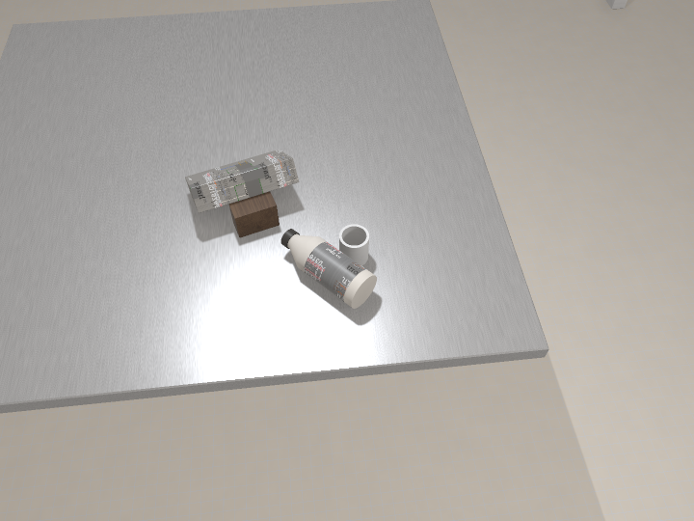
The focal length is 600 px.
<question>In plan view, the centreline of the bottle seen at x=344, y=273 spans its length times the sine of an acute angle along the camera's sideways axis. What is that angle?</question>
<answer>49°</answer>
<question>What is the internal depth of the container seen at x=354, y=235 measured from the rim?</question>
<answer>47 mm</answer>
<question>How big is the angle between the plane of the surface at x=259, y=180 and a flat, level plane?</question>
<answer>57°</answer>
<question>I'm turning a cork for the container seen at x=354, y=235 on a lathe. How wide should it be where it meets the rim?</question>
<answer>38 mm</answer>
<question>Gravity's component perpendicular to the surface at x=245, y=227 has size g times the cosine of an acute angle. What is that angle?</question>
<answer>90°</answer>
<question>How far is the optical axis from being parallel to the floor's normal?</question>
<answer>36°</answer>
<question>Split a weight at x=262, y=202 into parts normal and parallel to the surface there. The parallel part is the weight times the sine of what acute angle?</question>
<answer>0°</answer>
